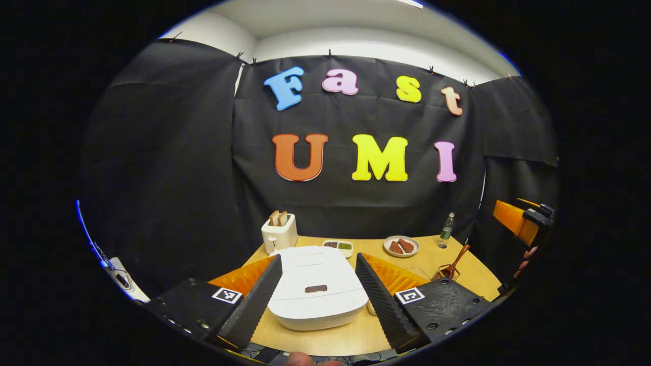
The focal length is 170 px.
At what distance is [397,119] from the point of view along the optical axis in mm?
813

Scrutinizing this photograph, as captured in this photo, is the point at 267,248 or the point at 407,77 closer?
the point at 267,248

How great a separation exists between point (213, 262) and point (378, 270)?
39.00 inches

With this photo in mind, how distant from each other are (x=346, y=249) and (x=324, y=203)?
12.62 inches

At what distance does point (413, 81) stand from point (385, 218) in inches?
40.73

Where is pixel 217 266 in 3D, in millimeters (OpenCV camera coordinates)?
(-644, 544, 691)

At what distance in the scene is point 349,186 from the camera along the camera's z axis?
34.95 inches

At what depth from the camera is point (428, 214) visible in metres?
0.847

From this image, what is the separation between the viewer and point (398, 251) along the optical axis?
63.2 cm

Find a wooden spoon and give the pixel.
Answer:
[460, 255]

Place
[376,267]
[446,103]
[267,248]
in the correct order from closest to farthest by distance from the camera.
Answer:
[376,267] < [267,248] < [446,103]

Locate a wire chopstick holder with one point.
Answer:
(446, 273)

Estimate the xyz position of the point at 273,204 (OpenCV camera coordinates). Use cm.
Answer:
(-30.4, 12.3, 90.3)

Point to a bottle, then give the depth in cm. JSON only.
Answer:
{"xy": [447, 226], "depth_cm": 62.6}

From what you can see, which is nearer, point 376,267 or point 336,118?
point 376,267

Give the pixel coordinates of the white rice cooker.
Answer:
(316,290)

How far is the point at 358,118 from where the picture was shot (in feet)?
2.752

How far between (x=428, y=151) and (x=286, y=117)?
2.881ft

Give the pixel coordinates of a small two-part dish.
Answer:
(338, 246)

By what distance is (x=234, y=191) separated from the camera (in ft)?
2.853

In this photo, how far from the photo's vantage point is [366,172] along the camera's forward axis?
87.3 centimetres

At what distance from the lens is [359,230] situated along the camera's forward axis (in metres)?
0.898

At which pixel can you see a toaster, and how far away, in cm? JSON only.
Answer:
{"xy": [278, 231], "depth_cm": 59.8}
